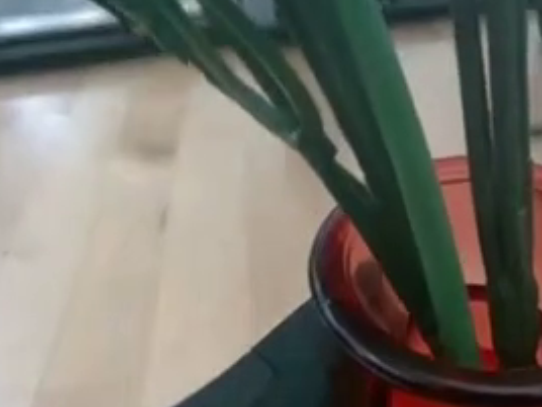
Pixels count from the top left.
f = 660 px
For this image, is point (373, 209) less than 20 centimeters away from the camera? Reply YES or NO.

YES

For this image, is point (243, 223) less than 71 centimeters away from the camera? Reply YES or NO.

YES

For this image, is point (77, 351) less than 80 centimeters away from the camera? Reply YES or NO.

YES

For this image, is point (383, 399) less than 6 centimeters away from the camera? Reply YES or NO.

NO

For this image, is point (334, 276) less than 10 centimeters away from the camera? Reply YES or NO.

YES

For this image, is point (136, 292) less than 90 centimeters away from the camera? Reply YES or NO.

YES

